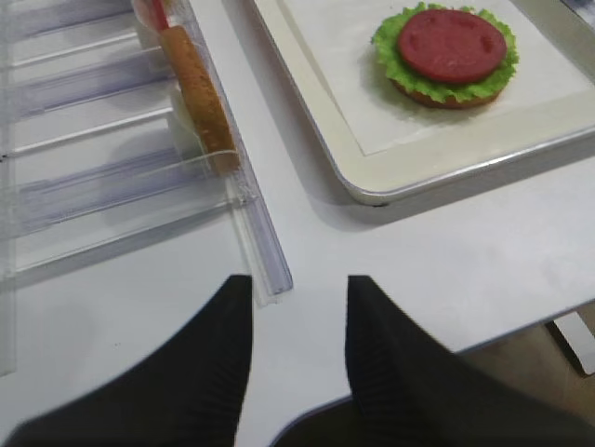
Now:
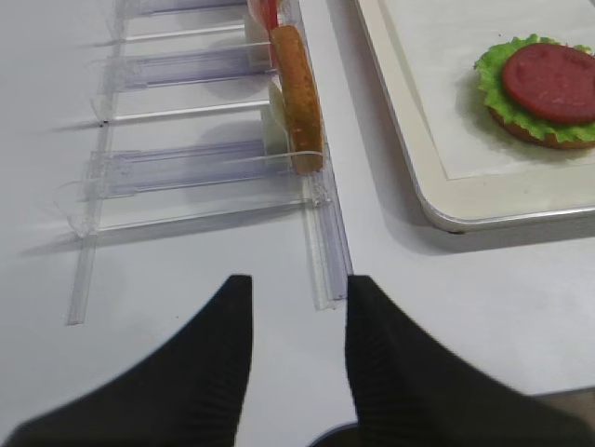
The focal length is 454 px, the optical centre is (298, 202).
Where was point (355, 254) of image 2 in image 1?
[288, 244]
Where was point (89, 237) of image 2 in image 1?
[7, 280]
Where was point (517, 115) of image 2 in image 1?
[417, 82]
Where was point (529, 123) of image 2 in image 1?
[429, 88]
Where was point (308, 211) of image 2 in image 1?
[235, 211]
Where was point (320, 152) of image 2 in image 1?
[233, 150]
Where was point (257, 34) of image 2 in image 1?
[153, 40]
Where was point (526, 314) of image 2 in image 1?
[454, 269]
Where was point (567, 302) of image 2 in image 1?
[489, 250]
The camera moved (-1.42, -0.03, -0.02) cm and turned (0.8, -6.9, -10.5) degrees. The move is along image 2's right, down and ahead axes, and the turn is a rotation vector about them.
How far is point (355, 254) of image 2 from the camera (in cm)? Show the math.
In image 1: (288, 244)
Lens distortion: small
With the camera's turn undone = (288, 244) rotated by (-0.8, 6.9, 10.5) degrees = (334, 253)
Disparity in x = 334 - 355 = -21 px
Pixels from centre = 334 - 298 = 36 px
Depth = (focal length * move right - pixels from centre * move ahead) / disparity = (454 * (-1.42) - 36 * (-0.02)) / (-21) = (-644.68 - (-0.72)) / (-21) = -643.96 / (-21) = 30.7 cm
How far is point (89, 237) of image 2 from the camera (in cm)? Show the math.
In image 1: (7, 280)
Lens distortion: small
With the camera's turn undone = (7, 280) rotated by (-0.8, 6.9, 10.5) degrees = (69, 235)
Disparity in x = 69 - 89 = -20 px
Pixels from centre = 69 - 298 = -229 px
Depth = (focal length * move right - pixels from centre * move ahead) / disparity = (454 * (-1.42) - (-229) * (-0.02)) / (-20) = (-644.68 - 4.58) / (-20) = -649.26 / (-20) = 32.5 cm
